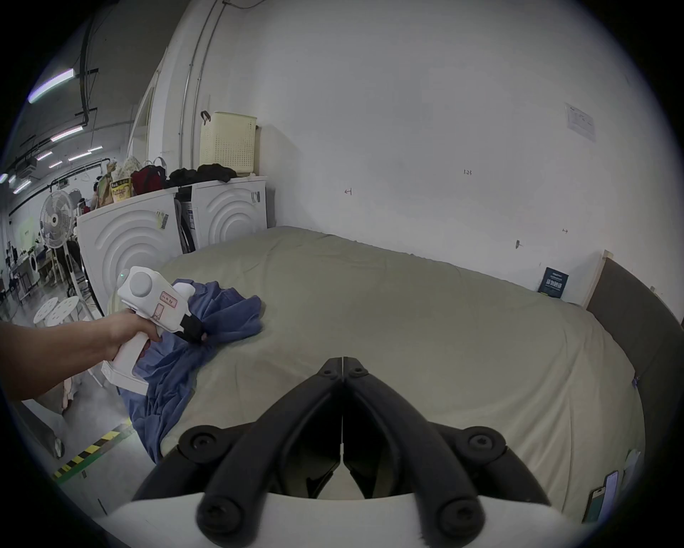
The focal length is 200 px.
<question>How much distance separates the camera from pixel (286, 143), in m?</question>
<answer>1.217 meters</answer>
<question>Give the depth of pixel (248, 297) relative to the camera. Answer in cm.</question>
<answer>54.8 centimeters</answer>
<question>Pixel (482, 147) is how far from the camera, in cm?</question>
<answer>69.8 centimeters</answer>
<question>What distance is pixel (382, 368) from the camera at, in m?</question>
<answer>0.367 meters</answer>
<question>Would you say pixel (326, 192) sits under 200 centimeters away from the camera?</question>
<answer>Yes</answer>
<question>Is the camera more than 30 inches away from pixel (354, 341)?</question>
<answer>No</answer>
